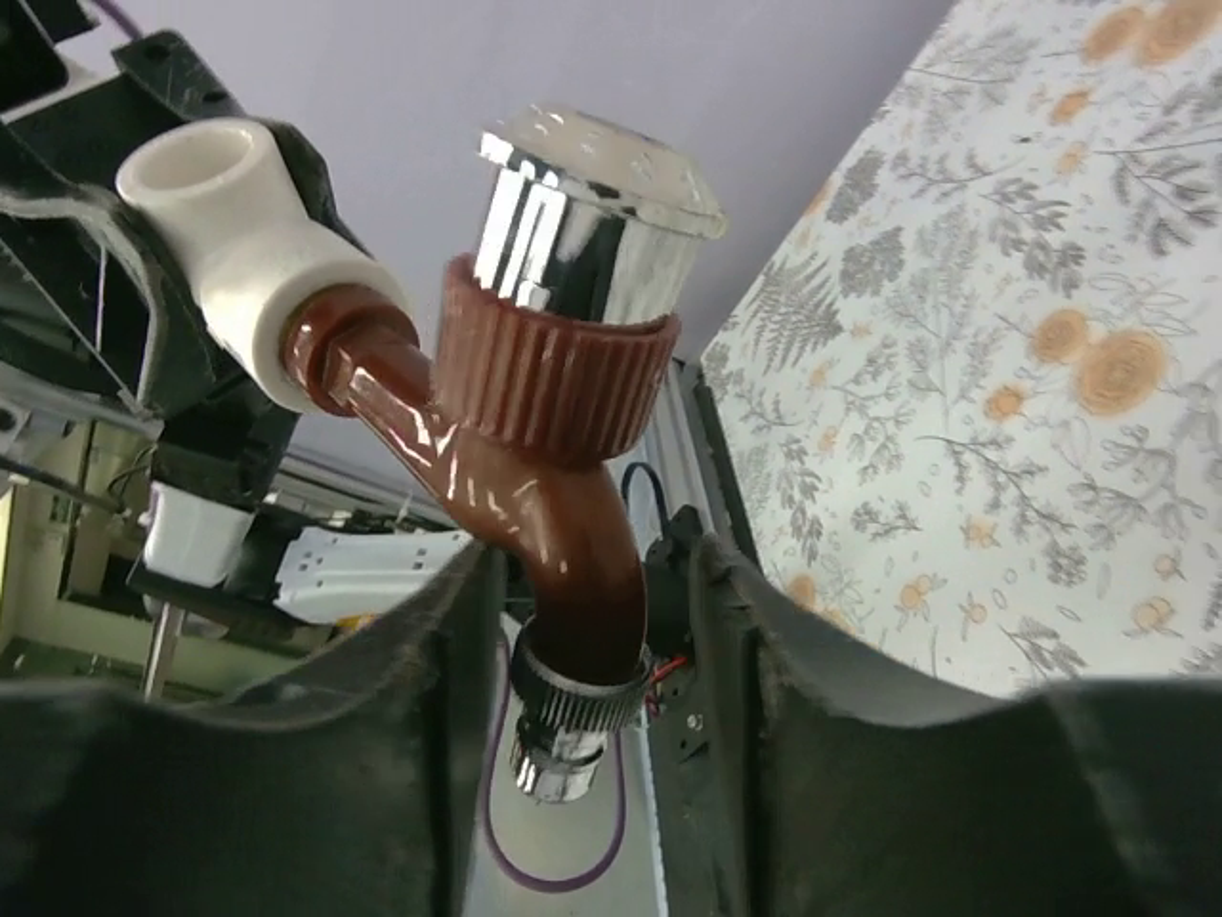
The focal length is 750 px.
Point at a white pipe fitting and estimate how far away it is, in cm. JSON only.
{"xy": [210, 182], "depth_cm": 15.4}
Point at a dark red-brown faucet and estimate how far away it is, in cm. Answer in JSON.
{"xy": [541, 383], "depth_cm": 11.5}
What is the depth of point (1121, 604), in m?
0.284
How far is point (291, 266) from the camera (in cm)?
15.5
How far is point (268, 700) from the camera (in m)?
0.072
